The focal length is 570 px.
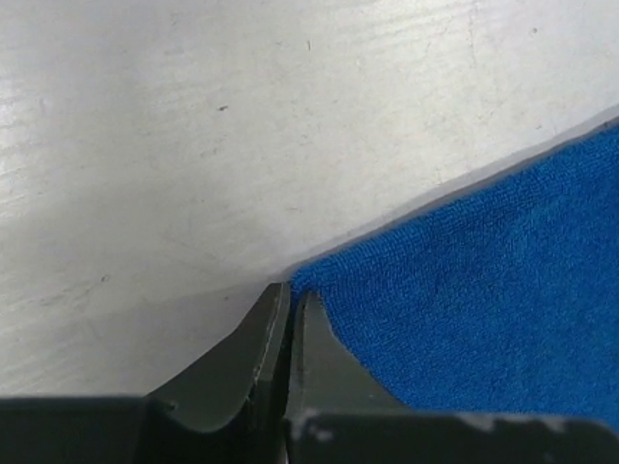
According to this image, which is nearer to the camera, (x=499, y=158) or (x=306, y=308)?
(x=306, y=308)

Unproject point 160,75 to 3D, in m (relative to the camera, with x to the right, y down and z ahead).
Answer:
(-0.034, -0.036, 0.130)

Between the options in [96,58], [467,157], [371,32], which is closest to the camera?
[96,58]

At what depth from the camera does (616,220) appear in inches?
7.65

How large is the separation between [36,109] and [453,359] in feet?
0.454

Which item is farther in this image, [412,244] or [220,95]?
[412,244]

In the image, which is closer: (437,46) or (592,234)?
(437,46)

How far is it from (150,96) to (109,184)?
2.2 cm

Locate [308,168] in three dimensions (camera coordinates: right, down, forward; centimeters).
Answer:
(0.0, -1.7, 14.9)

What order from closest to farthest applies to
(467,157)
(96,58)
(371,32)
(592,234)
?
(96,58) < (371,32) < (467,157) < (592,234)

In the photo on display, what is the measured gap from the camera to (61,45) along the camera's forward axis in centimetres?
12.1

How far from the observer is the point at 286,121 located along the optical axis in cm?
14.4

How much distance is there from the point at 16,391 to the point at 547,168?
162 millimetres

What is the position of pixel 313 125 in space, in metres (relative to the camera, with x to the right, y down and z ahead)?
(0.001, -0.027, 0.147)

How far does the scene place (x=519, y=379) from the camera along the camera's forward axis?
0.636 ft

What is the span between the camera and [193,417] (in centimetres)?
6.9

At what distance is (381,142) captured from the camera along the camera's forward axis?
0.155 metres

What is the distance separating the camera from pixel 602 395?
0.213 meters

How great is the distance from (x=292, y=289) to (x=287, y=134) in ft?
0.134

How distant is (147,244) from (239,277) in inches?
1.00

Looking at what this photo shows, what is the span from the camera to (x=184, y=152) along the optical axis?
13.6cm

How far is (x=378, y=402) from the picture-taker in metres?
0.077

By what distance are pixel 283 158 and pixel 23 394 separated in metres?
0.086
